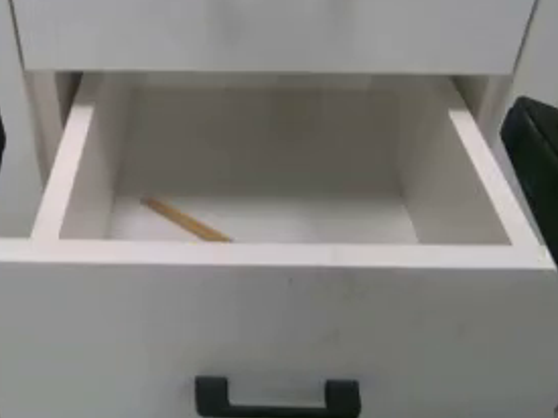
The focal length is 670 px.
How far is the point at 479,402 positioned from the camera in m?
0.45

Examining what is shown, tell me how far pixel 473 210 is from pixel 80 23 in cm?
32.6

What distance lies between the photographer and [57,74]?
0.50 metres

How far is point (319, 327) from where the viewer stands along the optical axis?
0.38 m

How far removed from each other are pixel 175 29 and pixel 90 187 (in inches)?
5.62

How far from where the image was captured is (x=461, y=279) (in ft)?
1.17

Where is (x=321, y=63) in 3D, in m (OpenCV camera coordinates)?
(0.032, -0.111, 0.505)

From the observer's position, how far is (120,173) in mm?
657

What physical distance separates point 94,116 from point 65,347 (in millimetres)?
210

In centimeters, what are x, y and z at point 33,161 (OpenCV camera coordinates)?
(-20.6, -4.0, 53.4)

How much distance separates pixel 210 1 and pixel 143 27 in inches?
2.11

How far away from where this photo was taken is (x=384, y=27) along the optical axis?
491 millimetres

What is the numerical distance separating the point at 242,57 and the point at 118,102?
19.2cm

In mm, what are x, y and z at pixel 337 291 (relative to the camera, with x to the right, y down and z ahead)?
(30, 43, 357)

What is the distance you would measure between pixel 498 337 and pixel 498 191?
0.429 ft

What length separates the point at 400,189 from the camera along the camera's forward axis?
686 mm

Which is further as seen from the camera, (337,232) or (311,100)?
(311,100)

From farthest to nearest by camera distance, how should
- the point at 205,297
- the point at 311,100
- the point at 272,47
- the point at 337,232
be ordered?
the point at 311,100, the point at 337,232, the point at 272,47, the point at 205,297

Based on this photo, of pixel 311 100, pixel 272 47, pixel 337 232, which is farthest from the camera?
pixel 311 100

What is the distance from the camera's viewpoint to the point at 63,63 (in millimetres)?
483

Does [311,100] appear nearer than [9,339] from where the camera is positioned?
No

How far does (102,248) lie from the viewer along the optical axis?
34.5cm

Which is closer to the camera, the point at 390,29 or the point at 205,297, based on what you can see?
the point at 205,297
